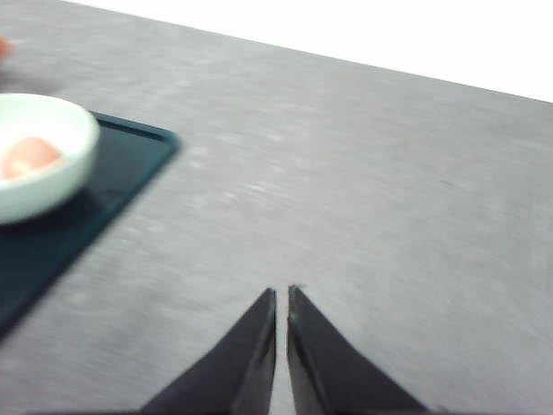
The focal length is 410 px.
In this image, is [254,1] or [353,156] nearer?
[353,156]

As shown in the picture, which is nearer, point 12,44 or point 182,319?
point 182,319

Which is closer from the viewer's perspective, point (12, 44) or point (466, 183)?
point (466, 183)

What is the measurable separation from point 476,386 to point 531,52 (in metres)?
0.518

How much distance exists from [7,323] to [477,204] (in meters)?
0.393

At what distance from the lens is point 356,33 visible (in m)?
0.626

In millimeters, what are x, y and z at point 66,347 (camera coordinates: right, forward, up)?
(-124, 247, -83)

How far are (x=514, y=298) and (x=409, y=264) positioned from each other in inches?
3.16

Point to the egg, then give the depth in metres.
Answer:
(28, 154), 0.312 metres

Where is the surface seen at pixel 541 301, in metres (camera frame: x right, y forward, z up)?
(0.202, 0.314, -0.072)

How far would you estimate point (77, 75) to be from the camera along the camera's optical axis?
511 mm

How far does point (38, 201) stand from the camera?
0.930 ft

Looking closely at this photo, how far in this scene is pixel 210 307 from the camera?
0.912ft

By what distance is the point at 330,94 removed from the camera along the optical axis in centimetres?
55.4

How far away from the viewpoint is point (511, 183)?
43.5 centimetres

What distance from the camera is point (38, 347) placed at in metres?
0.244

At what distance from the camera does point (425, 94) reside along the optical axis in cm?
58.7

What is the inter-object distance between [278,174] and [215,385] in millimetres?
334
